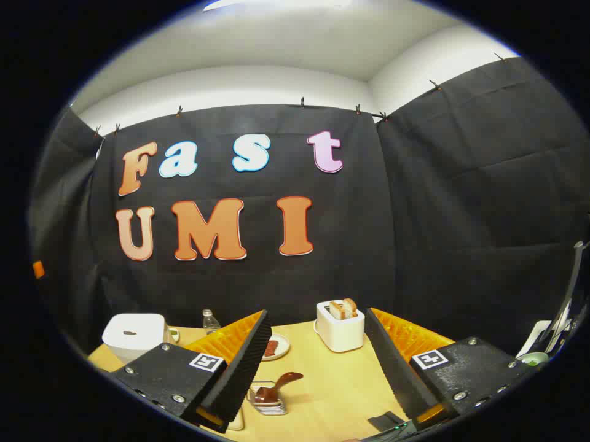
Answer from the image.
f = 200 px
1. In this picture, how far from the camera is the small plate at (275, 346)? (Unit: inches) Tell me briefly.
Around 23.8 in.
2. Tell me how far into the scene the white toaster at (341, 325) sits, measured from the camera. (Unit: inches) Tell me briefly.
I'd estimate 20.5 in.
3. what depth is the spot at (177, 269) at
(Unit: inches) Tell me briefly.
Its depth is about 32.7 in.
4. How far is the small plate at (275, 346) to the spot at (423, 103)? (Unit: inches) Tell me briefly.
roughly 60.4 in
